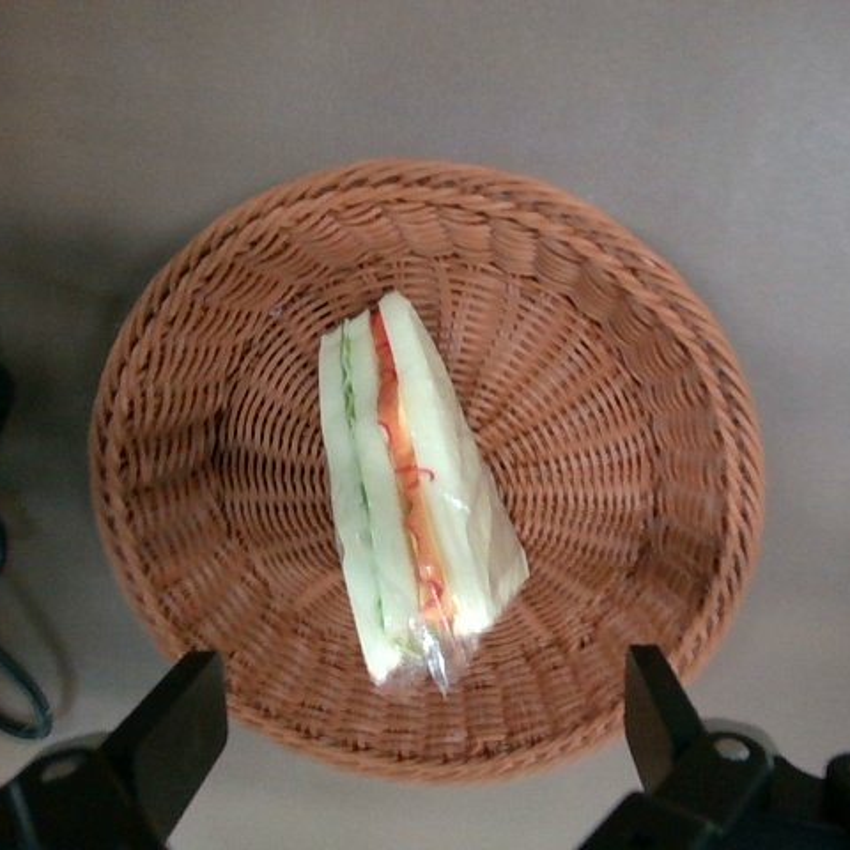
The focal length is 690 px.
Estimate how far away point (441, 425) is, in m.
0.26
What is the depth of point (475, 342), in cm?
31.5
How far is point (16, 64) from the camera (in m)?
0.30
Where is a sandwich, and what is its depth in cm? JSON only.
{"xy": [406, 496], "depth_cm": 25.1}
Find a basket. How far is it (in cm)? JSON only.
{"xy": [652, 355], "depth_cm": 29.7}
